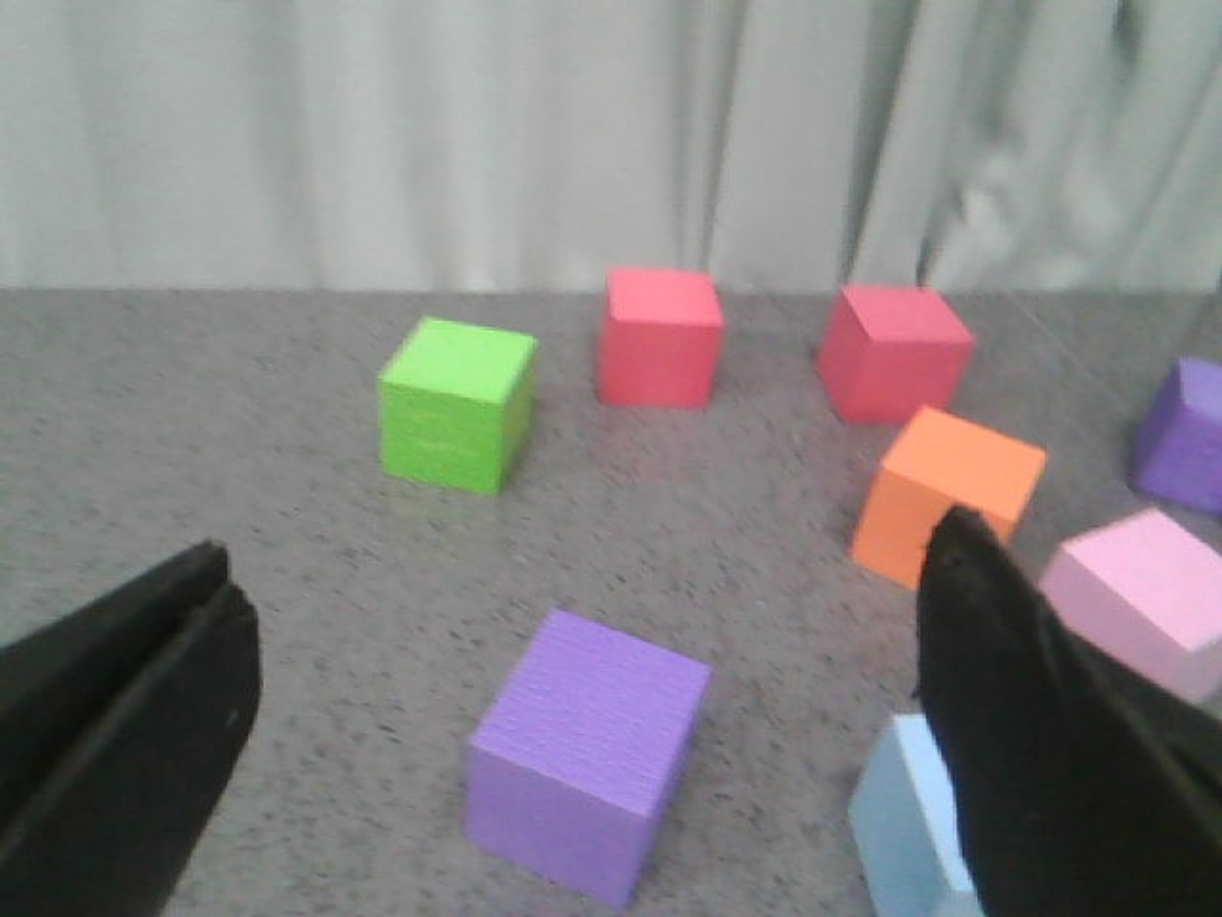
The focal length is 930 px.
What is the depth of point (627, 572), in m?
0.433
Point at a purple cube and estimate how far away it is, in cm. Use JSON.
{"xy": [587, 751], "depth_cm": 29.1}
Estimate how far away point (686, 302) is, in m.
0.524
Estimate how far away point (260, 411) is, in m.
0.508
